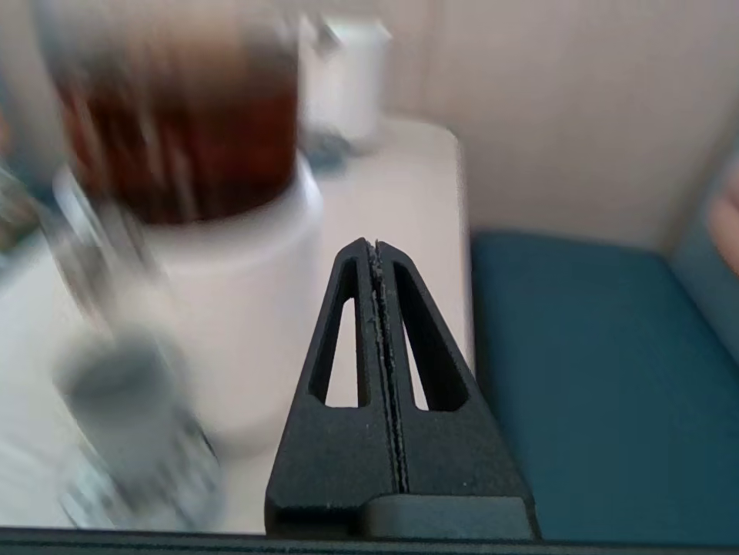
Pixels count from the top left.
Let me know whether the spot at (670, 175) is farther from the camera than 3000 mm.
no
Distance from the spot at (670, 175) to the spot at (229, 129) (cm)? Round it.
~136 cm
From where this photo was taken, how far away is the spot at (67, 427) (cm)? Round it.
~48 cm
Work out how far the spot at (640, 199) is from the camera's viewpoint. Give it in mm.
~1405 mm
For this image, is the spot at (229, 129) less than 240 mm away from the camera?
no
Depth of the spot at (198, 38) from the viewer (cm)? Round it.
~29 cm
